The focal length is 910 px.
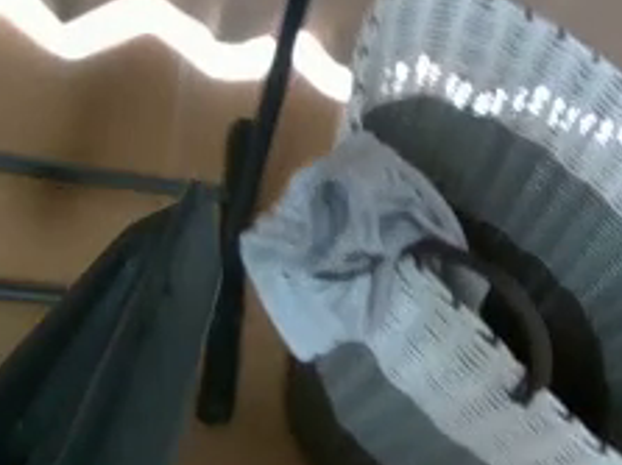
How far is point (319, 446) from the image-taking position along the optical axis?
94.1 centimetres

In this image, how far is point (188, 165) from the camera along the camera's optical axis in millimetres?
1068

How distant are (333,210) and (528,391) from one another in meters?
0.188

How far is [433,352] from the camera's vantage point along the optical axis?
0.642 meters

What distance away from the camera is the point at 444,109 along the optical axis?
842mm

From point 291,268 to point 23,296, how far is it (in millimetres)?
454

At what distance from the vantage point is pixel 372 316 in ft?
2.061

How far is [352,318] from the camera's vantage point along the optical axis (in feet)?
2.078

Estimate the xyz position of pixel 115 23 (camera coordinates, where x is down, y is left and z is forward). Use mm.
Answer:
(-241, 217, 1107)

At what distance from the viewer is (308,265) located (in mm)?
602

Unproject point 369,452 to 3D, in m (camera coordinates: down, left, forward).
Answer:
(0.212, -0.058, 0.857)

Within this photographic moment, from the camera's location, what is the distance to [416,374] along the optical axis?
0.681 m

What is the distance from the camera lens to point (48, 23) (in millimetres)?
1090

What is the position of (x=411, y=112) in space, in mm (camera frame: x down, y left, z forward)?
(-112, -97, 847)
